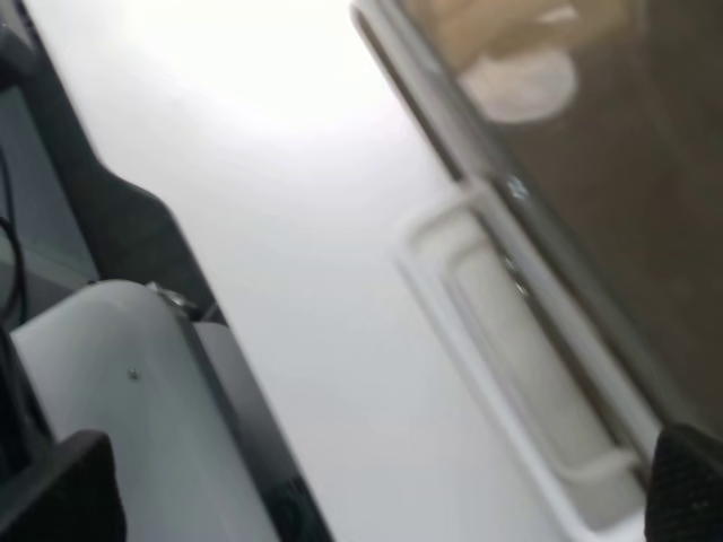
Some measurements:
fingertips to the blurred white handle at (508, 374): 22 centimetres.
